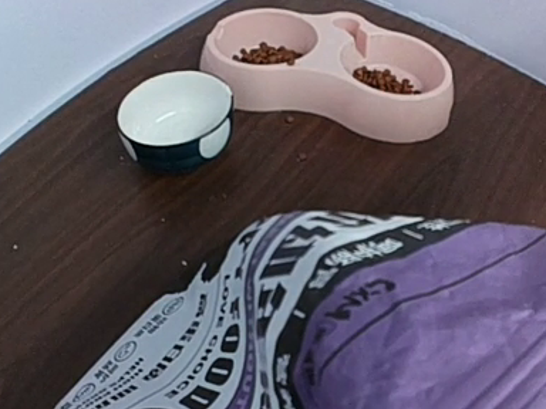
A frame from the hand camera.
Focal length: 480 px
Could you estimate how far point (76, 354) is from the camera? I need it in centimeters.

36.2cm

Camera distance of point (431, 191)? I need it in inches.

18.3in

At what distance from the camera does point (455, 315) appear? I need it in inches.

3.4in

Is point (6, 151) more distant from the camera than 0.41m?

yes

